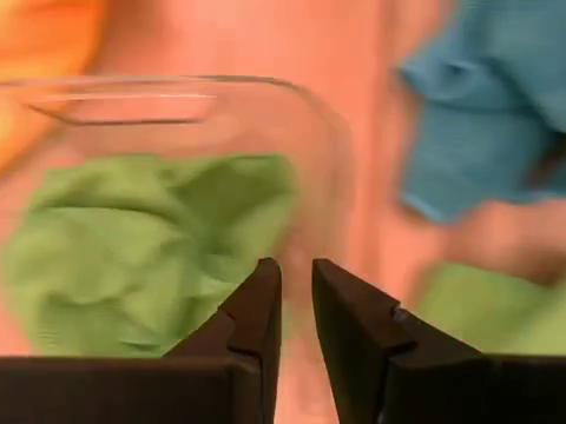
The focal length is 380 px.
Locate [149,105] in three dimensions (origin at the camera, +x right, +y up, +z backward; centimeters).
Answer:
(-8.5, 6.7, -23.6)

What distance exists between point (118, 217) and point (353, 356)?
0.457 ft

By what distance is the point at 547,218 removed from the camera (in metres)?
0.26

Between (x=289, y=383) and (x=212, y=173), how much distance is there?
13.6 cm

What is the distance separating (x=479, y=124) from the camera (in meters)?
0.23

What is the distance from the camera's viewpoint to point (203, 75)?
24.1 cm

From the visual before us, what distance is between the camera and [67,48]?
0.21 metres

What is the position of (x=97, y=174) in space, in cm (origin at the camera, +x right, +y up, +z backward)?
(-8.8, 1.8, -17.5)

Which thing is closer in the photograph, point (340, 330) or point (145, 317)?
point (340, 330)

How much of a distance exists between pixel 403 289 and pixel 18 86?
0.841ft

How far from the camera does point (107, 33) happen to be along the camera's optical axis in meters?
0.24

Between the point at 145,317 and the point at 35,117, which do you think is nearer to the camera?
the point at 145,317

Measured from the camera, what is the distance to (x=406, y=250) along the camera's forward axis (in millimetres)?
246

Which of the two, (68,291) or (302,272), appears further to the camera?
(302,272)

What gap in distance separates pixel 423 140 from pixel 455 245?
71 mm

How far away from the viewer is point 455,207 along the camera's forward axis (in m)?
0.23

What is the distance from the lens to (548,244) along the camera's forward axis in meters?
0.26
